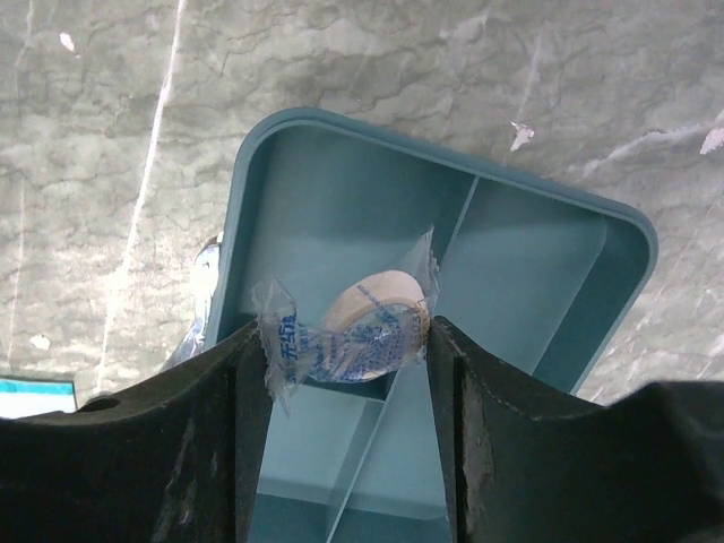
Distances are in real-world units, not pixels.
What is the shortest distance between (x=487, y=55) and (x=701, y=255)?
0.13 metres

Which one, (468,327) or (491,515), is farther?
(468,327)

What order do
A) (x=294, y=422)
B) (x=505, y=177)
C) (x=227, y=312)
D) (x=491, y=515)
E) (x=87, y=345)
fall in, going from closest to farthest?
(x=491, y=515)
(x=505, y=177)
(x=227, y=312)
(x=87, y=345)
(x=294, y=422)

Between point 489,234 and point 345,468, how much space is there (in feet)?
0.47

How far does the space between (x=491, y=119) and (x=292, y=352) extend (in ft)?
0.37

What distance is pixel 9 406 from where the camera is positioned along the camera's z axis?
21.5 cm

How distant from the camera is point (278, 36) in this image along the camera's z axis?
0.15 metres

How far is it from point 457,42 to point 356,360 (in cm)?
11.5

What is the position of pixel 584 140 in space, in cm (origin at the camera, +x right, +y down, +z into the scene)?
(8.3, -5.0, 17.3)

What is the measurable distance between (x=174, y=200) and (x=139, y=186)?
0.55 inches

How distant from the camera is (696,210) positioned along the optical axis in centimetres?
18.7

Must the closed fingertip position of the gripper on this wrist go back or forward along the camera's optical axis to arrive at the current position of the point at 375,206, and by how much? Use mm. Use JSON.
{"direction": "forward", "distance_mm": 30}

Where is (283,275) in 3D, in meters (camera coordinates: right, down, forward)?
(-0.037, 0.003, 0.191)

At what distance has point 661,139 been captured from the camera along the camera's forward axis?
0.17 m

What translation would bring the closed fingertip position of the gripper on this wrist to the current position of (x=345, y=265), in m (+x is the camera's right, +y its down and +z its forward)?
(-0.008, -0.018, 0.041)

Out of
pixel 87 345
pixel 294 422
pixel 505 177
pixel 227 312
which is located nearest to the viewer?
pixel 505 177

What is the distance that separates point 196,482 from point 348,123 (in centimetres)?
10.7

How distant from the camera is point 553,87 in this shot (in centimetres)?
16.3

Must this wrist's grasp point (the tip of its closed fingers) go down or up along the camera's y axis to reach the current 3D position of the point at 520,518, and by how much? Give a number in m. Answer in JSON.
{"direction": "down", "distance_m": 0.019}

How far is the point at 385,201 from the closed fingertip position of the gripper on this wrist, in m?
0.05

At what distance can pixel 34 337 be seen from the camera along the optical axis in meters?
0.20

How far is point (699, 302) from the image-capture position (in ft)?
0.68

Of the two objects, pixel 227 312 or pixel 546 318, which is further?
pixel 546 318

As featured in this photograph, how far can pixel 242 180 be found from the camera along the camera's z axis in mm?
143

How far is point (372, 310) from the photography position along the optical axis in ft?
0.49

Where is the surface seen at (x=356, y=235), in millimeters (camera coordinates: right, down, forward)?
(-6, -13, 184)

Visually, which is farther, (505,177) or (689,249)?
(689,249)
